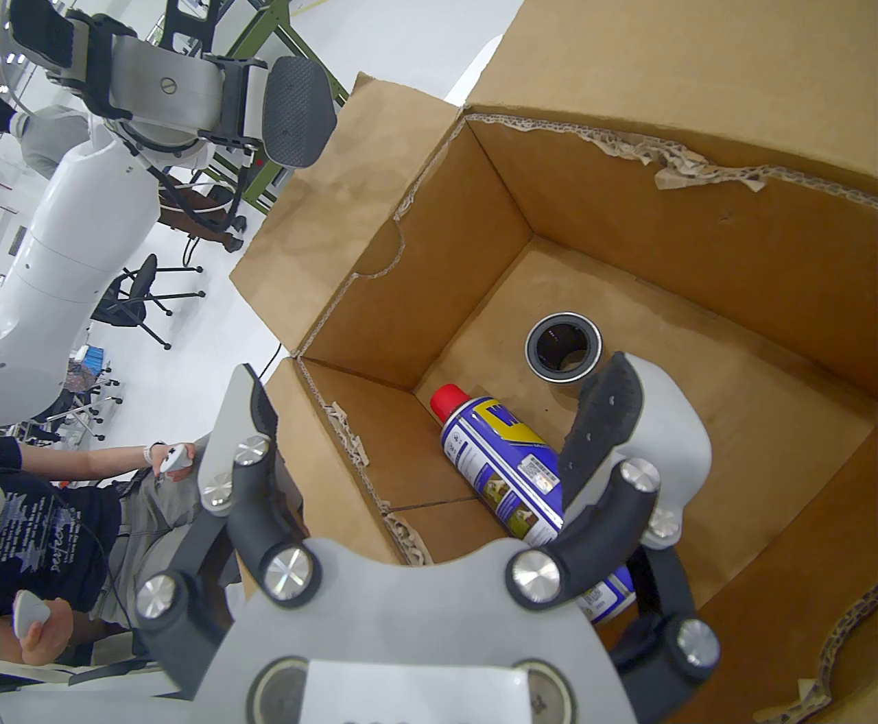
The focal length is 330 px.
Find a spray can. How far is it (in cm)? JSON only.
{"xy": [501, 459], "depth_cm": 23.1}
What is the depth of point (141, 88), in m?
0.163
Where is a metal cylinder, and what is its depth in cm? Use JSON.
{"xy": [565, 347], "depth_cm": 25.7}
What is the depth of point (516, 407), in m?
0.299
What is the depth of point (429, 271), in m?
0.298
